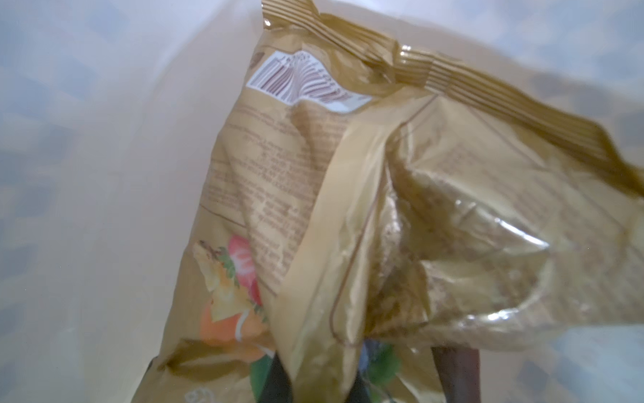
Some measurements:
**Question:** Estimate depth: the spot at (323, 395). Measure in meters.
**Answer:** about 0.064 m

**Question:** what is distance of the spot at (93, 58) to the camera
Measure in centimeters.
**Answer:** about 20.6 cm

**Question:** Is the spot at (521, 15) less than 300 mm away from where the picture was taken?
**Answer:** yes

